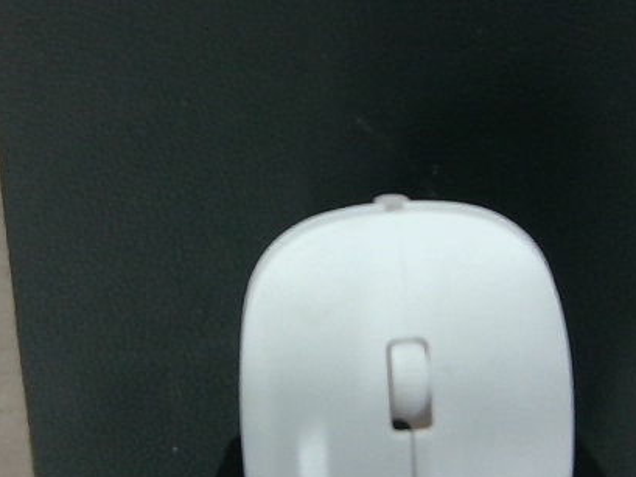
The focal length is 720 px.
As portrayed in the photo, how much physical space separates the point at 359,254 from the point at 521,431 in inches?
1.75

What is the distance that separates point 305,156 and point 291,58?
0.075 ft

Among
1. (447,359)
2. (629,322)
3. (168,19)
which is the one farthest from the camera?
(629,322)

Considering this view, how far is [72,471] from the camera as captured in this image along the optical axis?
0.622 feet

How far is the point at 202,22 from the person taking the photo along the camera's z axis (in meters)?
0.163

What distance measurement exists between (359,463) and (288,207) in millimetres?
65

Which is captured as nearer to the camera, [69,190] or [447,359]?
[447,359]

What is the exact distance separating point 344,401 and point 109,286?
0.245ft

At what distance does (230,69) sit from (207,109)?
0.42 inches

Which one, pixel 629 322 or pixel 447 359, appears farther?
pixel 629 322

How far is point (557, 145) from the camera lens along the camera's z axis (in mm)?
172

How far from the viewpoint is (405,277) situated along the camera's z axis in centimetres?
12.7

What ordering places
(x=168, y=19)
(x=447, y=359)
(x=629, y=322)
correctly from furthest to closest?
(x=629, y=322), (x=168, y=19), (x=447, y=359)

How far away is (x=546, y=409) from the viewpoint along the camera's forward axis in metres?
0.133

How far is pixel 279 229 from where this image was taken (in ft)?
0.574

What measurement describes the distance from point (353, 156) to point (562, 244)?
0.057 meters

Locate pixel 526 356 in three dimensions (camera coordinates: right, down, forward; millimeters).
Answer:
(38, 22, 131)

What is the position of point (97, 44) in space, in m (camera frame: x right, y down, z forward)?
(-0.050, -0.044, 0.164)

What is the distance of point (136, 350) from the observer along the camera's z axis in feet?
0.597

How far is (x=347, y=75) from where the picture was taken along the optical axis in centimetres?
16.7

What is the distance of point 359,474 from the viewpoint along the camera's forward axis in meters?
0.132

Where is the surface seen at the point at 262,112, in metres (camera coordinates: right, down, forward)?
(-0.013, -0.029, 0.168)
